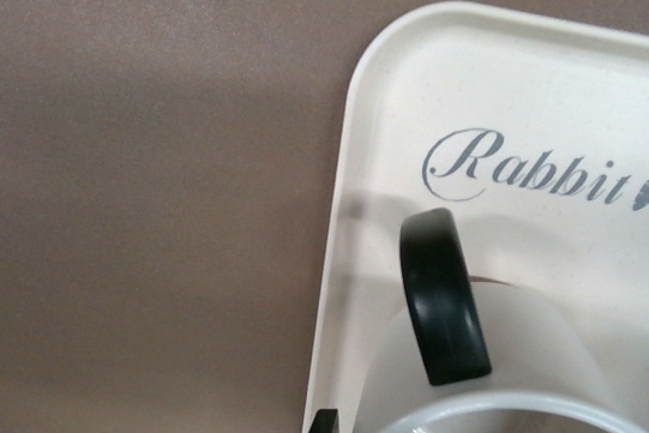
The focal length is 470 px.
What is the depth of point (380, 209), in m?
0.174
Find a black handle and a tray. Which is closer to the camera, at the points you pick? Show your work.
Black handle: at (436, 280), depth ~ 11.4 cm
Tray: at (593, 156), depth ~ 16.2 cm
Comparison: 11.4 < 16.2
Answer: black handle
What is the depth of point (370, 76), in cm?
15.4
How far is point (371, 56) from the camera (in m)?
0.149
